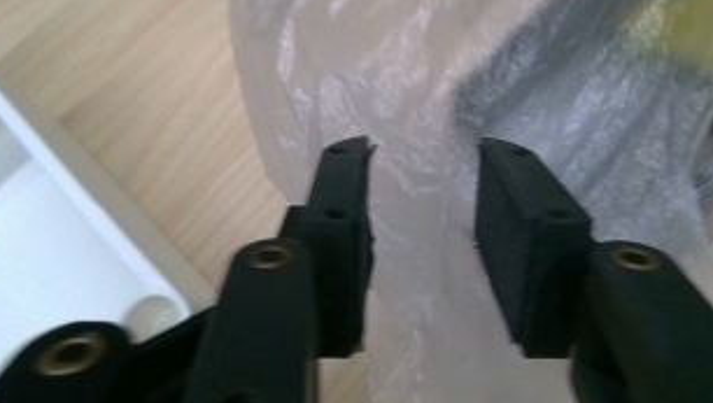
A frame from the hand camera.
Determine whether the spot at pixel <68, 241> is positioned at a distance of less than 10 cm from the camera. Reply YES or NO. NO
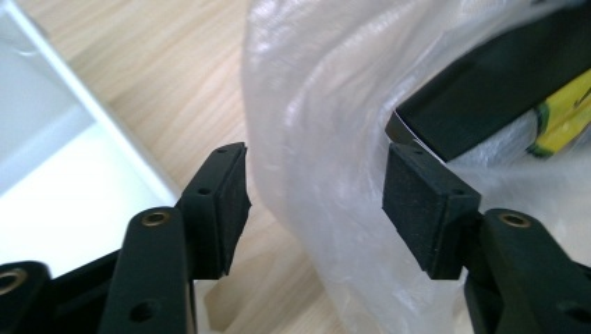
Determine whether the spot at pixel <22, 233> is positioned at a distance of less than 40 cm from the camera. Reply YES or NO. YES
